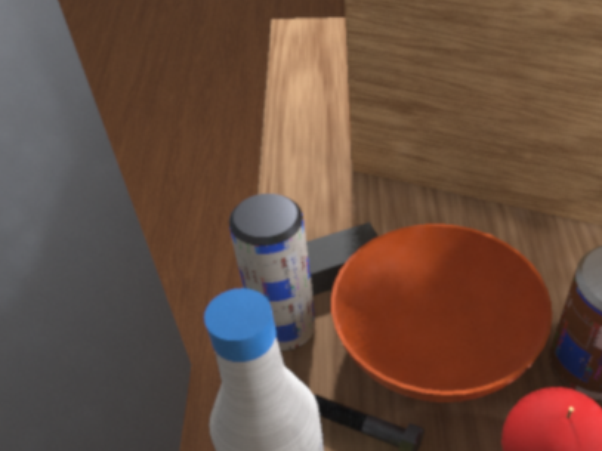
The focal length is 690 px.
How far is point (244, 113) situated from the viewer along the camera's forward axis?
7.348ft

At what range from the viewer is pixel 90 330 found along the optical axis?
1.001 metres

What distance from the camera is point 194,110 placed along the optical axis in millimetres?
2267

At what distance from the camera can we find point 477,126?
63.9cm

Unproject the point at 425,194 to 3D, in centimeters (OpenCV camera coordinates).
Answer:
(12.8, -3.2, 70.9)

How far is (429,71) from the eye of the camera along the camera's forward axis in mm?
623

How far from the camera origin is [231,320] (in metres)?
0.315

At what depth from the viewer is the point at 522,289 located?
1.848ft

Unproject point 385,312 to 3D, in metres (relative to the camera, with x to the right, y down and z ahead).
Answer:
(0.073, 0.075, 0.592)

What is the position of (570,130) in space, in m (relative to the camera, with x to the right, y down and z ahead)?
(0.238, -0.085, 0.601)

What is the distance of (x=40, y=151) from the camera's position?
89.5 cm

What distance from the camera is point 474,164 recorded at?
0.669 metres

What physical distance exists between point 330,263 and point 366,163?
157 millimetres
